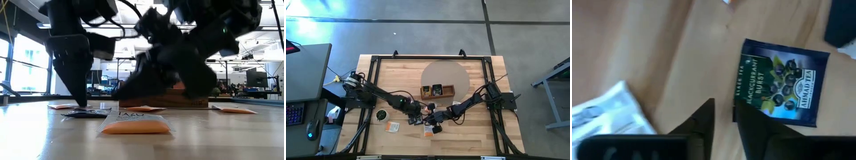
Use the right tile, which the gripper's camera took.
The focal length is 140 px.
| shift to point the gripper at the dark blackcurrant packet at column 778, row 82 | 1.7 in to the right, then 0.5 in up |
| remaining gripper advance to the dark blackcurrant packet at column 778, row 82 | 0.7 in |
